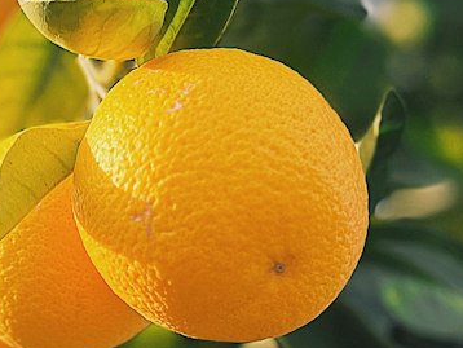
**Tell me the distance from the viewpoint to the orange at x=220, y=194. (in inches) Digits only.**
18.0

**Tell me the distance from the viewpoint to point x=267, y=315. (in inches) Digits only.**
18.2

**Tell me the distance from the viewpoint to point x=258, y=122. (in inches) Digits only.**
18.0

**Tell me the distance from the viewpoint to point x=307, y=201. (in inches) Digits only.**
18.0

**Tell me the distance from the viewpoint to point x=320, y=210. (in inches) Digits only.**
18.1

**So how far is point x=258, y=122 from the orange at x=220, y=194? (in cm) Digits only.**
2.0

